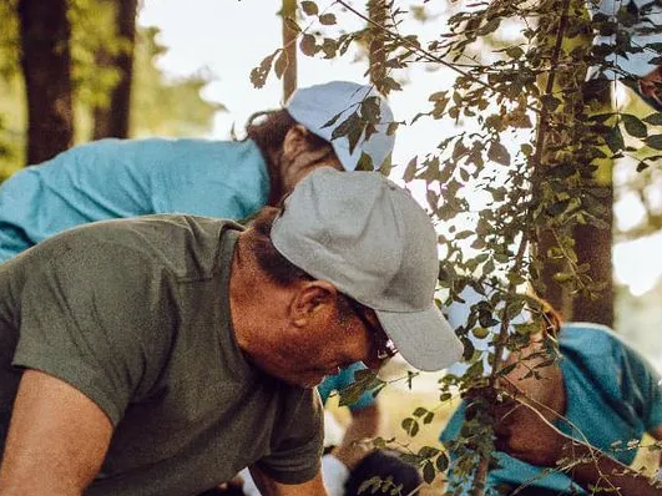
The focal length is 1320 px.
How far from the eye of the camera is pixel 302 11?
244 centimetres

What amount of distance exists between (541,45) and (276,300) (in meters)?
0.72

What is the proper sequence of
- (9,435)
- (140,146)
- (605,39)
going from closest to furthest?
(9,435), (605,39), (140,146)

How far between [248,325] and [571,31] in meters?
0.89

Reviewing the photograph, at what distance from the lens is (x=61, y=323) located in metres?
2.18

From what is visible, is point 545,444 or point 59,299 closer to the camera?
point 59,299

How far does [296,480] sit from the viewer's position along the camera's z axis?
9.12 ft

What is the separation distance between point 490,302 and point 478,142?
31cm

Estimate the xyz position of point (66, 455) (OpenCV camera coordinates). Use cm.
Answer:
(-41, 33, 212)

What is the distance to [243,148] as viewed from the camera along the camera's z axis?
371 cm

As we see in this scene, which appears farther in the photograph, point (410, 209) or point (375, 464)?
point (375, 464)

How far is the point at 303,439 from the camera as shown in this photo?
2.73 meters

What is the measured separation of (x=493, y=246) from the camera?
8.24 feet

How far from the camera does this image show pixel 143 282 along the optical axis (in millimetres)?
2279

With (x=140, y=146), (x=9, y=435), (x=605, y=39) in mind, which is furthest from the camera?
(x=140, y=146)

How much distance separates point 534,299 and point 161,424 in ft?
2.52

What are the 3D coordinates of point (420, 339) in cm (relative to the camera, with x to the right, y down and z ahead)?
(15, 16, 226)

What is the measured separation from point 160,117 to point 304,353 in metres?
19.6

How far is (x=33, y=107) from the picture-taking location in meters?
8.31

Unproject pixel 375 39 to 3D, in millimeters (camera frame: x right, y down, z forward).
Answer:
(84, -388, 2477)

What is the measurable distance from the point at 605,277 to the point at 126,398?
1911mm

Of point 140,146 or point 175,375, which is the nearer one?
point 175,375

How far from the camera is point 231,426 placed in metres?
2.50
